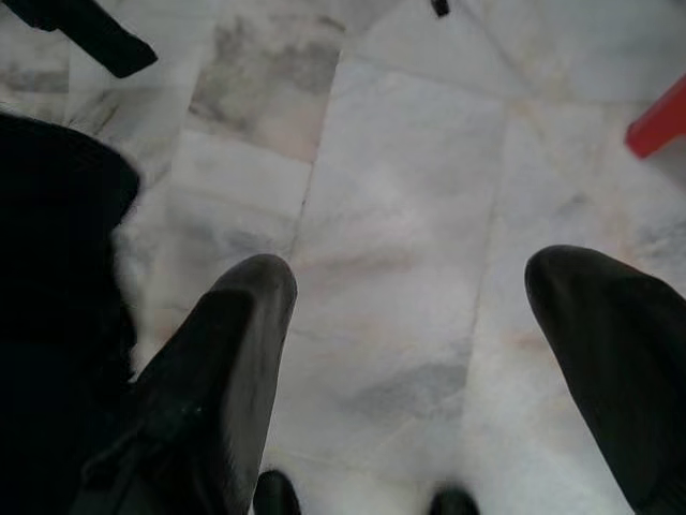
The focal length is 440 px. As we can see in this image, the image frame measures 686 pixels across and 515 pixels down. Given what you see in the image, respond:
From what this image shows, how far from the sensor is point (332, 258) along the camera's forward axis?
0.73m

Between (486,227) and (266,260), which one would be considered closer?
(266,260)

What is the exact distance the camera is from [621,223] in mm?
639

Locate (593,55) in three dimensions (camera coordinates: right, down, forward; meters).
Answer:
(0.421, -0.335, 0.733)

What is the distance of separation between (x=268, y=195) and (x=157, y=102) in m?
0.35

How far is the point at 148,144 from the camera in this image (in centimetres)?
88.2

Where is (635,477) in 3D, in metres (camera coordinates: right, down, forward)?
(0.047, 0.036, 0.071)

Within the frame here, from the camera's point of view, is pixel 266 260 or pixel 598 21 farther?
pixel 598 21

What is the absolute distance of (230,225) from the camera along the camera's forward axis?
789 millimetres

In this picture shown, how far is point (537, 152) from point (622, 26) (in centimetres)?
30.2

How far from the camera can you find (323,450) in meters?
0.66

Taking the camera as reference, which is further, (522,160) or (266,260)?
(522,160)

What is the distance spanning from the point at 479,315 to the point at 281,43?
64.0 cm

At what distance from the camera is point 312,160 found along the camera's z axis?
77.9 cm

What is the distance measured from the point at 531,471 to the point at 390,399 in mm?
209

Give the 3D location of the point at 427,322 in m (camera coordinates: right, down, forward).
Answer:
(0.127, 0.105, 0.666)

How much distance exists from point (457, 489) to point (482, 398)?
12.9 centimetres

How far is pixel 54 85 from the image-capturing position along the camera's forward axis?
3.240 ft

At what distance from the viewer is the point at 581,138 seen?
682mm

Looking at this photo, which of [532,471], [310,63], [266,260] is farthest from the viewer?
[310,63]

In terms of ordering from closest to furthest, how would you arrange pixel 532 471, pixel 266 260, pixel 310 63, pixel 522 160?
pixel 266 260 → pixel 532 471 → pixel 522 160 → pixel 310 63

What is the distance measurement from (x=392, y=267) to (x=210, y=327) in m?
0.64

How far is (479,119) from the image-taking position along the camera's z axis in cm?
72.4
